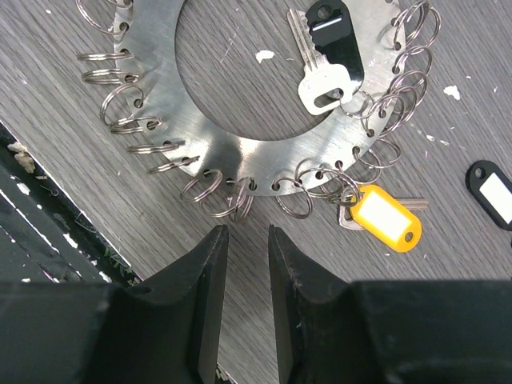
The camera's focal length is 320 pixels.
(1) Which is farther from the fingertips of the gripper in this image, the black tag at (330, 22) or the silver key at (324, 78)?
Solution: black tag
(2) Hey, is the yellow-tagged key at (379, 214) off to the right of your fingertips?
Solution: yes
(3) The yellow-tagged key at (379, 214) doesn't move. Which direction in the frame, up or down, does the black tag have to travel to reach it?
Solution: down
